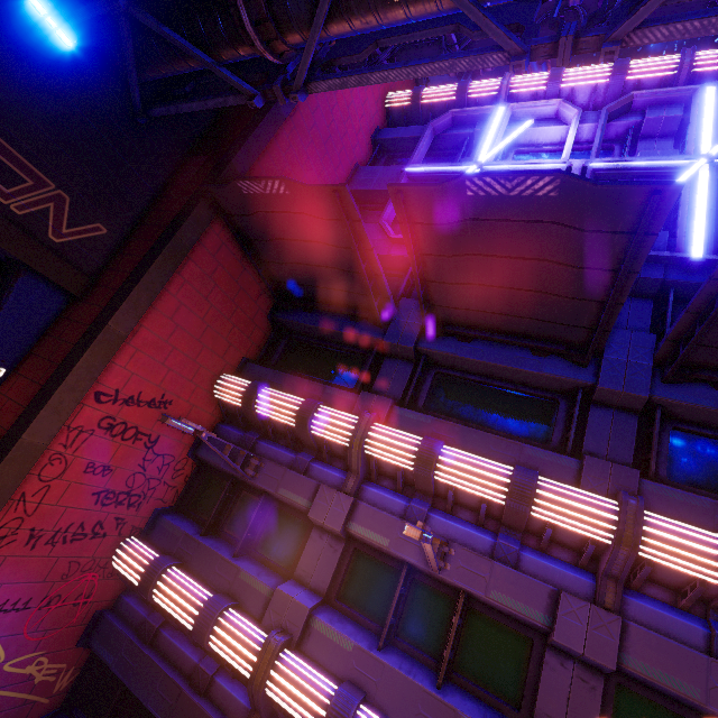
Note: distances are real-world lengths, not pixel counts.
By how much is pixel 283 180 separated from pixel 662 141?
1147 cm

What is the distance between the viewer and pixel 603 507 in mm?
6184

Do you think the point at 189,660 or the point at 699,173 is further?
the point at 699,173

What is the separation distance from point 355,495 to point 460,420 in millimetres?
3089

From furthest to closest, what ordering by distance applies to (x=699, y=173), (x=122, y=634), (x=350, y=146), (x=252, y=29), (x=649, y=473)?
(x=350, y=146), (x=699, y=173), (x=122, y=634), (x=649, y=473), (x=252, y=29)

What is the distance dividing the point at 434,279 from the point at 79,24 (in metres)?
9.53

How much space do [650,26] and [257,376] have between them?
10218mm

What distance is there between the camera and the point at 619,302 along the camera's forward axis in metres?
6.59

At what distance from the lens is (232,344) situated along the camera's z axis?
10625 millimetres

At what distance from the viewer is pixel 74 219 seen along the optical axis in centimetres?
821

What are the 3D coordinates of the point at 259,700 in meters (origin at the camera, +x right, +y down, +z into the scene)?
(-1.79, 6.14, 6.46)

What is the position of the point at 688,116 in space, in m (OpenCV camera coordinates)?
(9.45, -6.97, 10.30)

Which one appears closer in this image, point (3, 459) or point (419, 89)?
point (3, 459)

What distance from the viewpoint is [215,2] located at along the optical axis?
249 inches

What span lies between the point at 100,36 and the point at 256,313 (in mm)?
7041

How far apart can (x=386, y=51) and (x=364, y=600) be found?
13293 millimetres

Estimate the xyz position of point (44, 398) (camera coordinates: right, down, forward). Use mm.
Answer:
(-5978, 757, 6820)

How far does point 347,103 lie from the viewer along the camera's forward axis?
508 inches

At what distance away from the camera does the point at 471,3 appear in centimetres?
469

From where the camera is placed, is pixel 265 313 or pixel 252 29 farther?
pixel 265 313

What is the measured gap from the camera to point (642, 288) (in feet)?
27.9

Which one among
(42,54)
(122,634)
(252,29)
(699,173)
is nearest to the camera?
(252,29)

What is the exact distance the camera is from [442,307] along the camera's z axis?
890 centimetres
